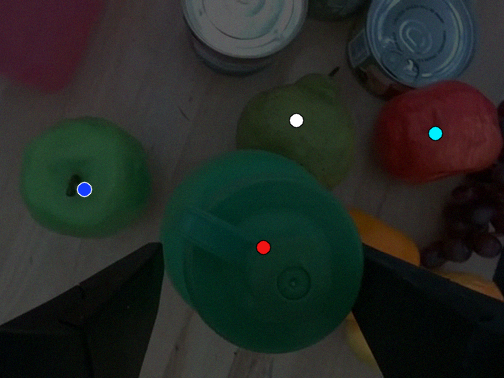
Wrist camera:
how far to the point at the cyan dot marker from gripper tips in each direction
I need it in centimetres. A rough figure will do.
12 cm to the right, then 2 cm up, then 11 cm forward
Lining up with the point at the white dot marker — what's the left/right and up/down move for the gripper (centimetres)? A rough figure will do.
4 cm to the right, then 3 cm up
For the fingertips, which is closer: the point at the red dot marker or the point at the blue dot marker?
The point at the red dot marker
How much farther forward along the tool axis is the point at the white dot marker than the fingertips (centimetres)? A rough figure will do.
~11 cm
